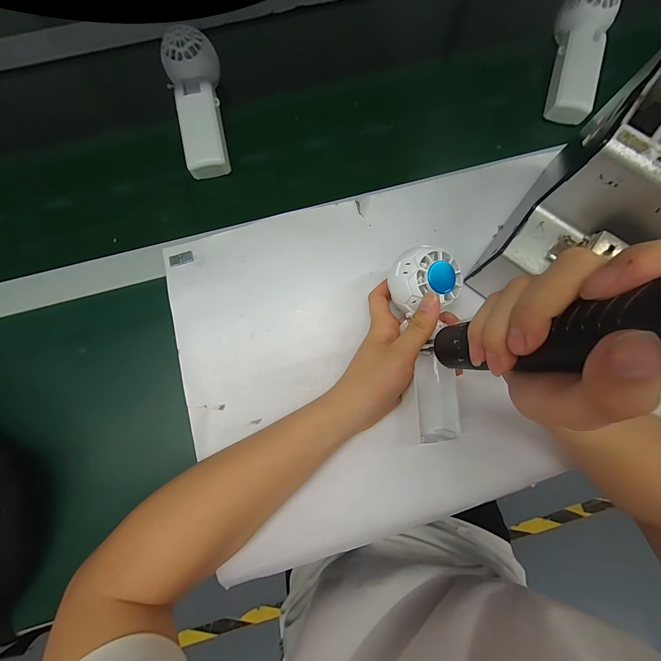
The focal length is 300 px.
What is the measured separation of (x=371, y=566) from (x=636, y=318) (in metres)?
0.350

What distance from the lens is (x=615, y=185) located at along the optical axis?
0.211 meters

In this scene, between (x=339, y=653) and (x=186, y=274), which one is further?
(x=186, y=274)

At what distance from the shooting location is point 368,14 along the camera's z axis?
0.384 m

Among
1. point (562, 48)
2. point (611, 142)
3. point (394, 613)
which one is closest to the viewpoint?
point (611, 142)

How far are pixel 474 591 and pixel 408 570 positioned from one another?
67 millimetres

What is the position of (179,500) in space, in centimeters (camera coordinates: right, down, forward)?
(-11.5, 13.0, 23.1)

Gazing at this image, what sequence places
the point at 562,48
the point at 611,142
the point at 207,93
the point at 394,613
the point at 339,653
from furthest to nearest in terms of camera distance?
the point at 562,48, the point at 207,93, the point at 394,613, the point at 339,653, the point at 611,142

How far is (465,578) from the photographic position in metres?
0.312

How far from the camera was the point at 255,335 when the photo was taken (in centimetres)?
31.7

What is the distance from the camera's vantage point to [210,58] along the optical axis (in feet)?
1.170

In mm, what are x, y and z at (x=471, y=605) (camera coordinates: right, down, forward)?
(120, 234, 259)

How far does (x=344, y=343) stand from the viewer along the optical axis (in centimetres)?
31.2

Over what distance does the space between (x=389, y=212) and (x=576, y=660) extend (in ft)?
1.256

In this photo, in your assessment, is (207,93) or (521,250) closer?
(521,250)

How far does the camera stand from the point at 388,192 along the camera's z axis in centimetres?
34.8

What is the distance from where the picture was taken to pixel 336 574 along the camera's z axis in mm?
312

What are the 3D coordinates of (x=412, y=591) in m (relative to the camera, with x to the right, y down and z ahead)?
(0.078, 0.248, 0.289)

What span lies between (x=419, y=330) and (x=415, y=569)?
0.888 ft

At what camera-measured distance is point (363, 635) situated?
0.246 metres

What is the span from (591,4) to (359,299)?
0.464 metres

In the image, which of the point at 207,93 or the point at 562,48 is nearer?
the point at 207,93

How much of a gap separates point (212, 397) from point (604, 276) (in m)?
0.306
